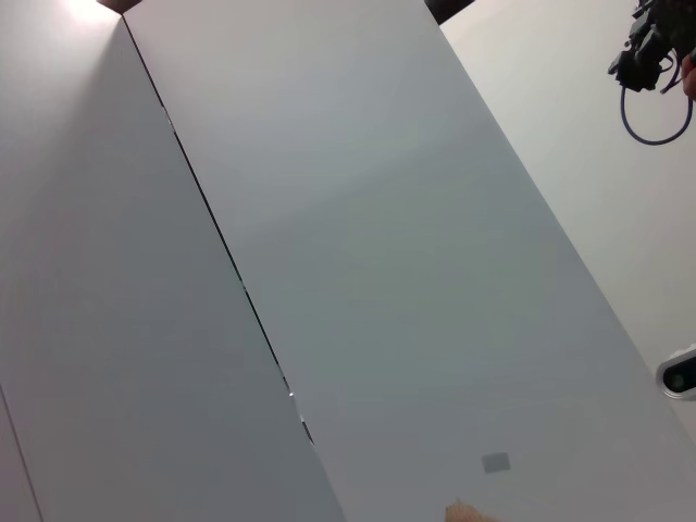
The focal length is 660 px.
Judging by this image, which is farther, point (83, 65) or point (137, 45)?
point (137, 45)

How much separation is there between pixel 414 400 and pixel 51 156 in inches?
20.68

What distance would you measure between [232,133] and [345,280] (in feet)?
0.969

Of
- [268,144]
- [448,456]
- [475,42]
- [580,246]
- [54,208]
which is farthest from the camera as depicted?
[475,42]

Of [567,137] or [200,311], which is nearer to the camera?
[200,311]

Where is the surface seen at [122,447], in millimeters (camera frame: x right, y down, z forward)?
(-201, 169, 615)

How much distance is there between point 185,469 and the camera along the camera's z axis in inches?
26.37

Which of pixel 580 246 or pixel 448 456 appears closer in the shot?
pixel 448 456

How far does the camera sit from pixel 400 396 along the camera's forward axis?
861mm

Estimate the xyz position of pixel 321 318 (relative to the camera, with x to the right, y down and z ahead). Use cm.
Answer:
(-2.7, 7.5, 91.3)

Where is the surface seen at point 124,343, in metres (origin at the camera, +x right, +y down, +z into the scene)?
(-0.224, 0.082, 0.691)

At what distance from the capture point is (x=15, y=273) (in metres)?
0.616

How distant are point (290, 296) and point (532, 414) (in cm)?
35.5

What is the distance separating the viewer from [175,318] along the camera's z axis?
787 millimetres

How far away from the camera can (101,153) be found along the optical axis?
840mm

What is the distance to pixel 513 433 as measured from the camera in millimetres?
808

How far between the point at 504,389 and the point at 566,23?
2.889 metres

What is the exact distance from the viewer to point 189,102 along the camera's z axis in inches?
40.94

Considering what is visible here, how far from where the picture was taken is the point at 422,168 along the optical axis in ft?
2.917

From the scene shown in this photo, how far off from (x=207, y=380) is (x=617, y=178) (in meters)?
2.673

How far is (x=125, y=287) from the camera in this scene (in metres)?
0.740

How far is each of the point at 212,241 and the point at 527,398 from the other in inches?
18.88

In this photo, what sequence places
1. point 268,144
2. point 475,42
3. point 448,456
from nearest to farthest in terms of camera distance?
1. point 448,456
2. point 268,144
3. point 475,42
